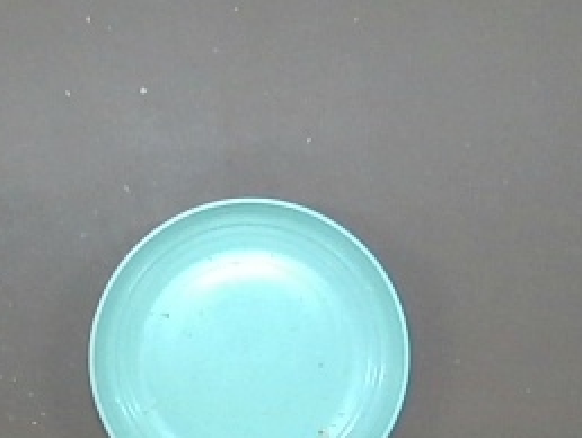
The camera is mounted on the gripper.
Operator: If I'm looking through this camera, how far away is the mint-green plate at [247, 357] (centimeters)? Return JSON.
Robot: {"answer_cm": 55.3}
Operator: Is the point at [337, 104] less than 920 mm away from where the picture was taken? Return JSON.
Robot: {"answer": true}
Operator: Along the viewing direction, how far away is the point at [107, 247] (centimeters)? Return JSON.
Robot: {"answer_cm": 55.4}
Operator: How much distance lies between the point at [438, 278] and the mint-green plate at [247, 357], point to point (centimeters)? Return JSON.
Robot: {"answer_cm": 13.4}
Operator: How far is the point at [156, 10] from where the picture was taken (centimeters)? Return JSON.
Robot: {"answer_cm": 57.0}
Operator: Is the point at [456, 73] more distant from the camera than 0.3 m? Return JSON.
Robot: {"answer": true}
